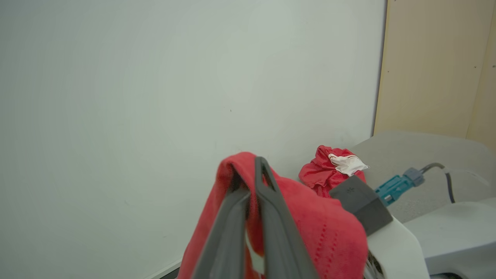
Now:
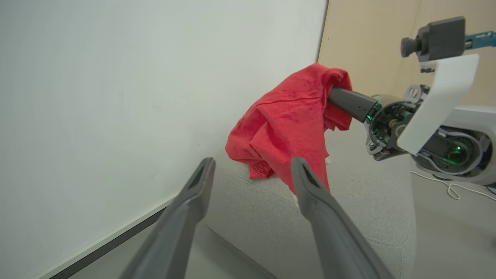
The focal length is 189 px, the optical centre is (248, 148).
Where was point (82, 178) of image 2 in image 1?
[185, 199]
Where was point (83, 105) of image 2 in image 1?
[190, 147]
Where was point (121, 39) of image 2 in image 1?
[215, 99]
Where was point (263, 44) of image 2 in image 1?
[322, 81]
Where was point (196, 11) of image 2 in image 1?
[265, 68]
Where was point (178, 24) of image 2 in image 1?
[252, 81]
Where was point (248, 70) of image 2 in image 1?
[309, 106]
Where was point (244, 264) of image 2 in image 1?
out of view
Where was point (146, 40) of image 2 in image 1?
[230, 97]
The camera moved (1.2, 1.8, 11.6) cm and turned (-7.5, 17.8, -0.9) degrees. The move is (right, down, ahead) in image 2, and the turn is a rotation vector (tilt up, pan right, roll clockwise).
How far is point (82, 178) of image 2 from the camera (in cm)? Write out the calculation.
Same point in image 1: (185, 199)
Lens distortion: too large to triangulate
Estimated depth ≈ 49.3 cm
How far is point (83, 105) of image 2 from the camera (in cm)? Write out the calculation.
Same point in image 1: (190, 147)
Lens distortion: too large to triangulate
Estimated depth ≈ 45.2 cm
